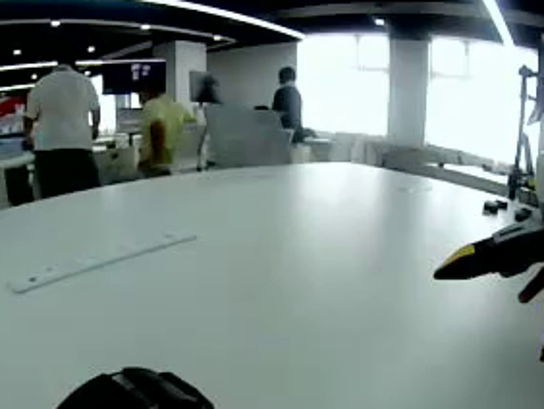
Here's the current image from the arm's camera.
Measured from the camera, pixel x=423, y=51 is 5.07 meters away.
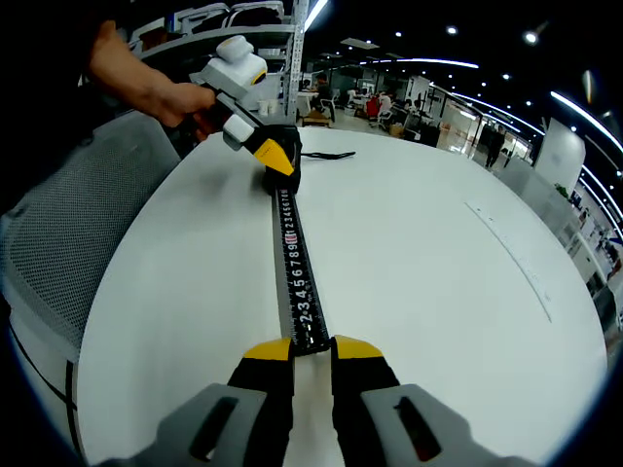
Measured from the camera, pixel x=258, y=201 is 0.26 meters away.
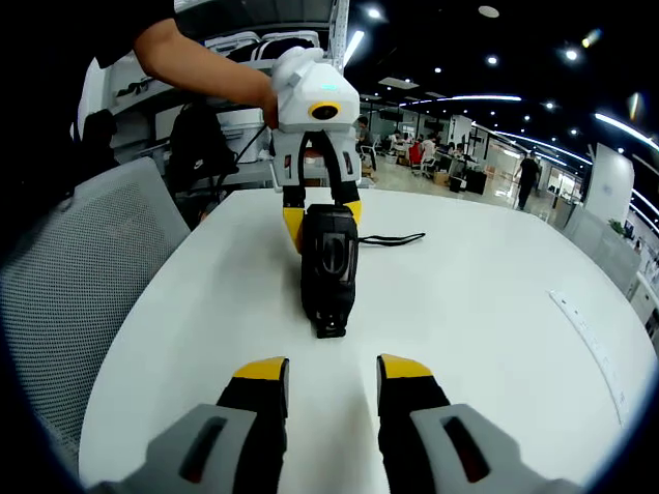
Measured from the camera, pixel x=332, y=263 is 0.17 meters away.
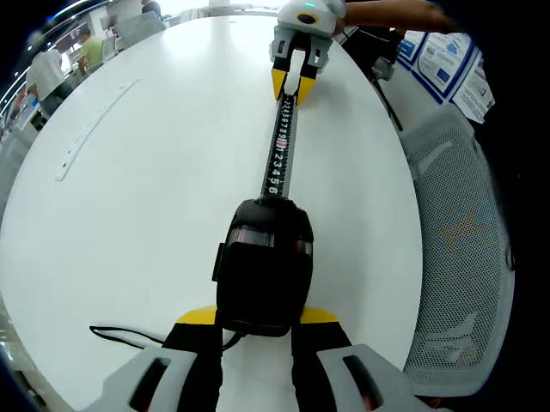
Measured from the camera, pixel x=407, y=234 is 0.18 meters away.
